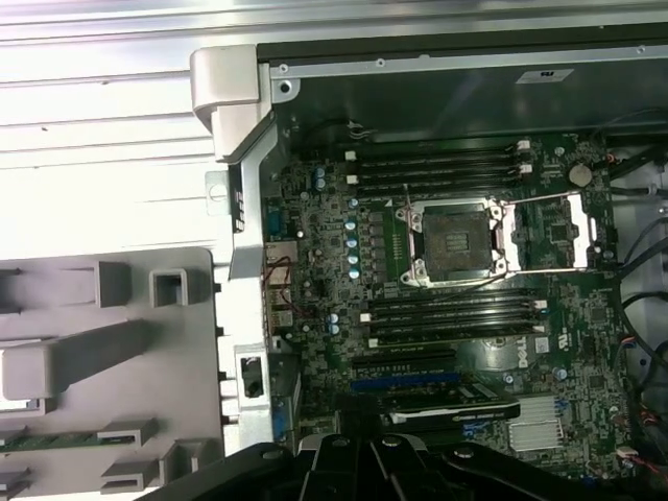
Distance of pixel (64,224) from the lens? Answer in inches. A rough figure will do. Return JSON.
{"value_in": 15}

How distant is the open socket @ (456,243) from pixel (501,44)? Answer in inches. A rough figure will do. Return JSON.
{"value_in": 7}

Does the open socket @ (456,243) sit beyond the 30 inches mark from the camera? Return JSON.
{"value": false}

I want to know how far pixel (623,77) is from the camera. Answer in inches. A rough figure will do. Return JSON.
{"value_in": 10}

